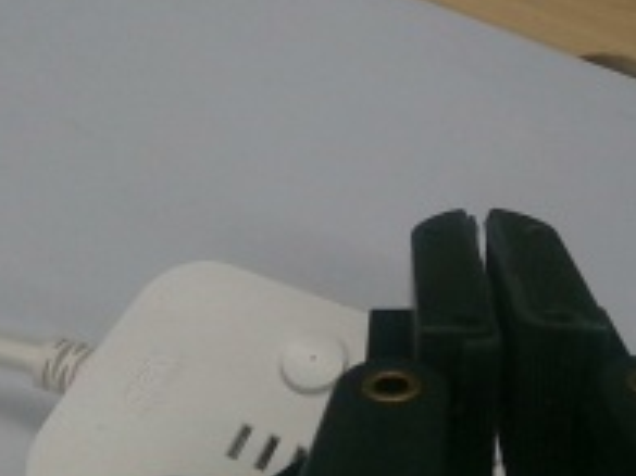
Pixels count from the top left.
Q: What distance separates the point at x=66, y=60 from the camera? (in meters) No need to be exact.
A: I'd say 0.27 meters.
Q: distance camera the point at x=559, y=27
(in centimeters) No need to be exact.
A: Estimated at 31 centimeters.
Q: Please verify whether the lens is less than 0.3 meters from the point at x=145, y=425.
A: Yes.
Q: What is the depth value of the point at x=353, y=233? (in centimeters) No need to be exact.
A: About 22 centimeters from the camera.
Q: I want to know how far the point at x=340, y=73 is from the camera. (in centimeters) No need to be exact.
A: Estimated at 26 centimeters.
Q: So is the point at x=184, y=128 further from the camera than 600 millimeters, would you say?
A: No.
